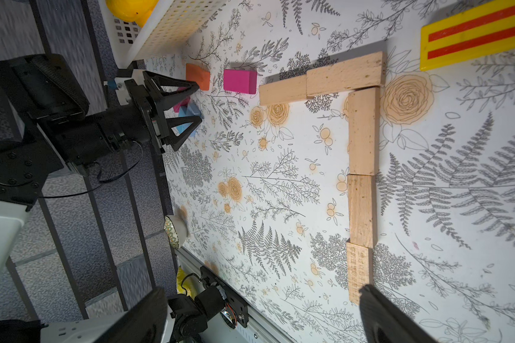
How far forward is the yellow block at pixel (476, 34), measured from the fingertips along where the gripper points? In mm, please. approximately 100 millimeters
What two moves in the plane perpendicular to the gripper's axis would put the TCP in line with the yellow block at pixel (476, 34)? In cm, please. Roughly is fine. right by 14 centimeters / up by 11 centimeters
